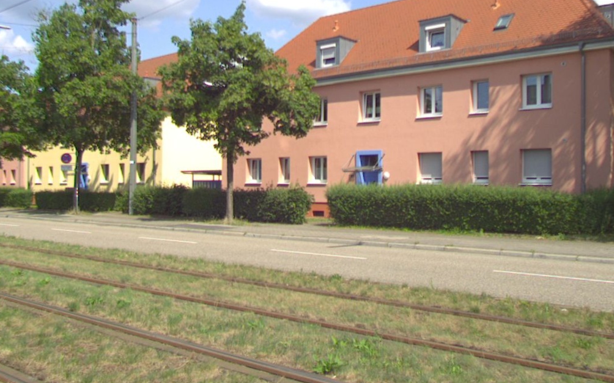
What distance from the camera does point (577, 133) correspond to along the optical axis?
22.4 metres

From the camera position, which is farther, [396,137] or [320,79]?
[320,79]

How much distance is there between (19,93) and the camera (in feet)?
121

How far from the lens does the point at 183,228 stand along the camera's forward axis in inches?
1057

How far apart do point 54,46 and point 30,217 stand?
494 inches

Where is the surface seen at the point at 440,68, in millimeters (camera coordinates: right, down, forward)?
(5590, -5039, 25650)

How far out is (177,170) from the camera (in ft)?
129

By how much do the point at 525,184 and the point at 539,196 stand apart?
457cm

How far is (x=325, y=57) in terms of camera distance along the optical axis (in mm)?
30941

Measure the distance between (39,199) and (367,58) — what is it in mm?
25212

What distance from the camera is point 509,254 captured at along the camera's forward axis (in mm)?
15857

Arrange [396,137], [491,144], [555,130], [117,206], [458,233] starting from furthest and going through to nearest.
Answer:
[117,206], [396,137], [491,144], [555,130], [458,233]

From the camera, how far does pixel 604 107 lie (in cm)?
2182

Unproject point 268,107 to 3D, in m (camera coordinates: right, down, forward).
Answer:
(-1.63, -3.43, 25.26)

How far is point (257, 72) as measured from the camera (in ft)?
83.0

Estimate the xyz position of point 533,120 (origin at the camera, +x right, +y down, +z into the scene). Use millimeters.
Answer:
(8604, -2622, 23407)

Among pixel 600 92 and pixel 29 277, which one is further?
pixel 600 92

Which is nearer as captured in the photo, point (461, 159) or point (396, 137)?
point (461, 159)

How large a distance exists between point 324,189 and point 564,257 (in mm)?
15838

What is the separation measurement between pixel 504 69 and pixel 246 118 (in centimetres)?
1055

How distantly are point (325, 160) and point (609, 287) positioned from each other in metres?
20.7

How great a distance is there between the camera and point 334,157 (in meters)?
29.5

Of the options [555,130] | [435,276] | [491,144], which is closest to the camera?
[435,276]
